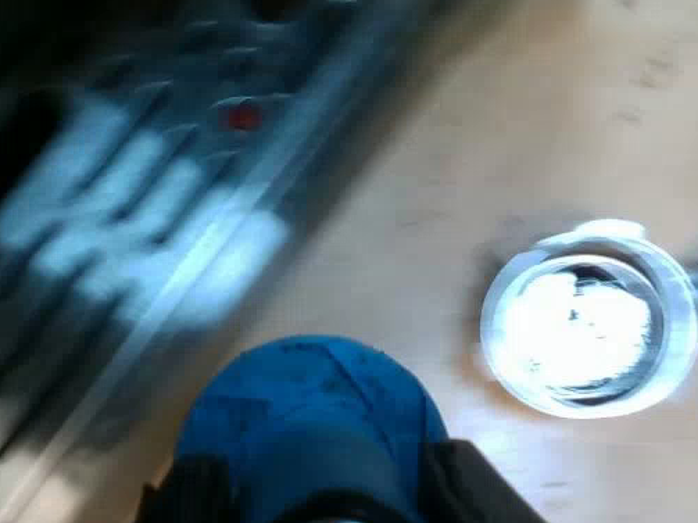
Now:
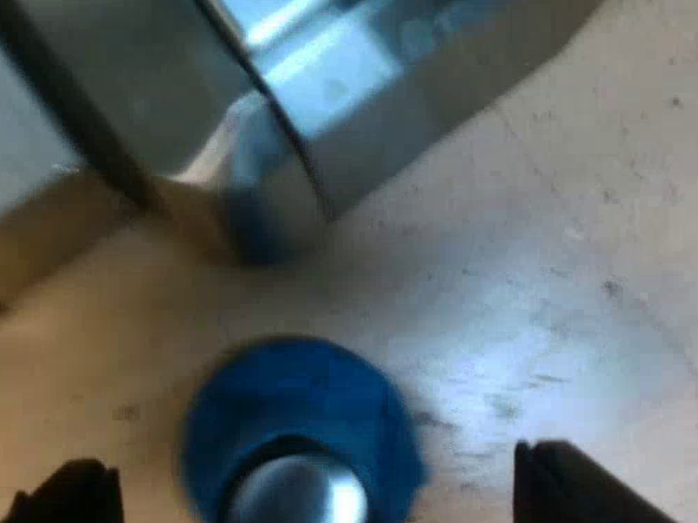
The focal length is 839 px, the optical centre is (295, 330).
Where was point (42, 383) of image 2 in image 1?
out of view
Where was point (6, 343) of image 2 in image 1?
out of view
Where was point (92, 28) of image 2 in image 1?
out of view
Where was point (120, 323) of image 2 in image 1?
out of view
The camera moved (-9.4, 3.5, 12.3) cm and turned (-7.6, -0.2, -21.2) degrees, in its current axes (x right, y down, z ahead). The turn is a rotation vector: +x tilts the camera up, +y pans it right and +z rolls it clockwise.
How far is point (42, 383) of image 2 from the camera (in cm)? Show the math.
Match in image 1: out of view, so can't triangulate
Depth by eye: about 18.7 cm
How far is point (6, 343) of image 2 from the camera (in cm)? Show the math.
Match in image 1: out of view, so can't triangulate
Depth by eye: about 18.6 cm
